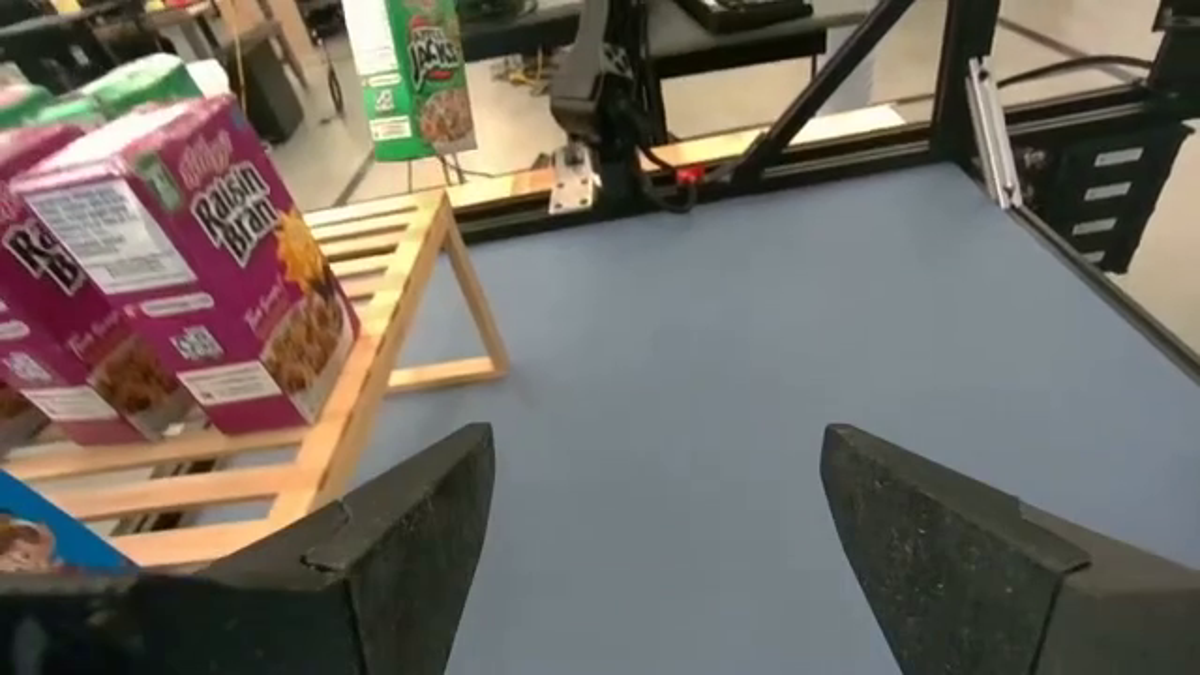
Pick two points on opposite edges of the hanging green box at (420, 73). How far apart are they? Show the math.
Real span ≈ 7.5 cm
Edges: (363, 83), (463, 66)
Span in pixels = √((463 − 363)² + (83 − 66)²) = 101 px
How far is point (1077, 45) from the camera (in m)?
2.991
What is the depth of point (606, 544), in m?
0.384
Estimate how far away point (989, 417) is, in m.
0.403
